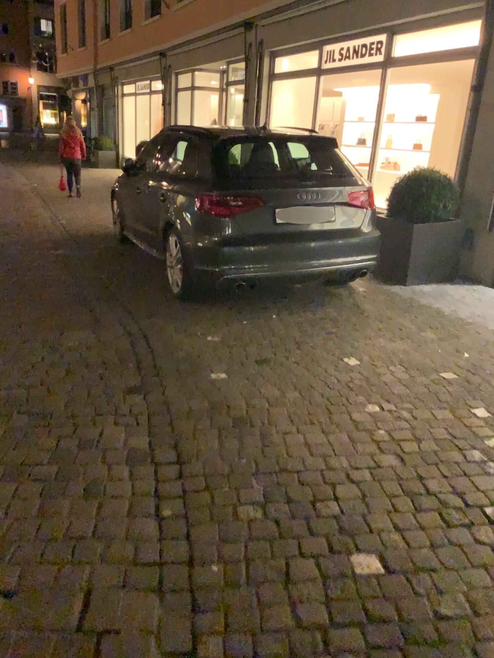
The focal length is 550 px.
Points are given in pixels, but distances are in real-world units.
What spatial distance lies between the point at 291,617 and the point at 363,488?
0.71 metres

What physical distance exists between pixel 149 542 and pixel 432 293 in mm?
3789

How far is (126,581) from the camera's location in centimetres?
171

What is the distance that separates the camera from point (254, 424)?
8.81 ft

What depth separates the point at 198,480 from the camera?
223cm

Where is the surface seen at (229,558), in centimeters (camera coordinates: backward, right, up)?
(-183, -6, -79)

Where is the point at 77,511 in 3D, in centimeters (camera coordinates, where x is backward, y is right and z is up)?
(-200, -62, -69)

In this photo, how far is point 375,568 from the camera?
180 cm

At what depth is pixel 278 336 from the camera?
3.81 meters

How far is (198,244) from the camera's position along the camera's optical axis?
162 inches

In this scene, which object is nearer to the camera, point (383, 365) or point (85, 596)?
point (85, 596)

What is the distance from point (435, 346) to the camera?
3688 mm

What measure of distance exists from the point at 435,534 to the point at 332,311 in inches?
99.8

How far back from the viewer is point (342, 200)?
4.31 metres

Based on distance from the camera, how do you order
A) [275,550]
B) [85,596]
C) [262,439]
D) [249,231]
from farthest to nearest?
[249,231]
[262,439]
[275,550]
[85,596]

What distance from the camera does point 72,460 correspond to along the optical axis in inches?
90.9

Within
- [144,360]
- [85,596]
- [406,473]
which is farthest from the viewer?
[144,360]

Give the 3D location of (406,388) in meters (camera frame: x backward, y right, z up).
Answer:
(-3.09, 0.91, -0.37)

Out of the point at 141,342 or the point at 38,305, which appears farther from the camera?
the point at 38,305

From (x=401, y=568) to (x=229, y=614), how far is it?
595 millimetres

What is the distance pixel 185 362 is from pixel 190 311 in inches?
39.1

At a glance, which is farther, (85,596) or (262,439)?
(262,439)

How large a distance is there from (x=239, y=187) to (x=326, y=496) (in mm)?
2608
